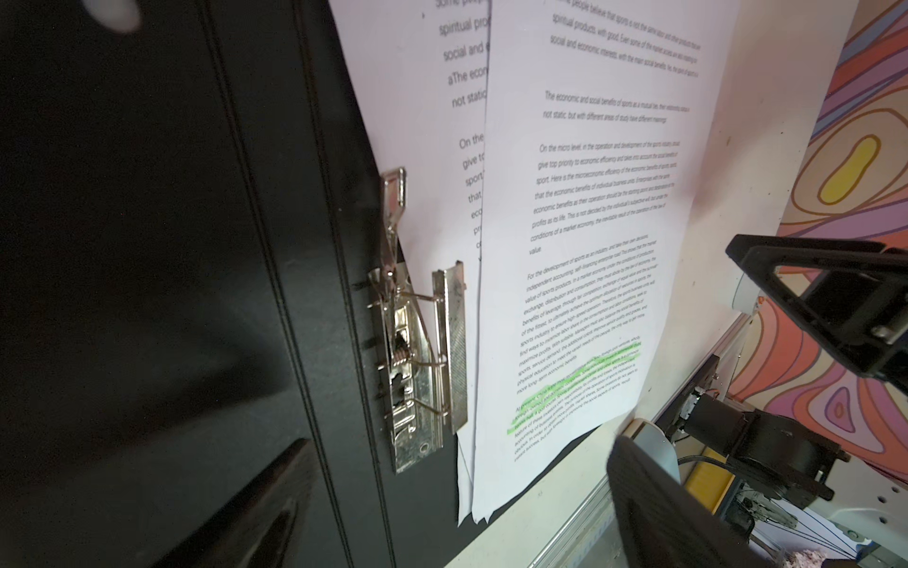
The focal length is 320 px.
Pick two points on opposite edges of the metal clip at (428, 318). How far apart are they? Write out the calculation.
Physical span ≈ 3.3 cm
Endpoints: (376, 321), (464, 316)
Span in pixels = √((464 - 376)² + (321 - 316)²) = 88 px
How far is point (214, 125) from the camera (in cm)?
7.5
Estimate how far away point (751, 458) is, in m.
0.383
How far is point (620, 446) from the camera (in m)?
0.089
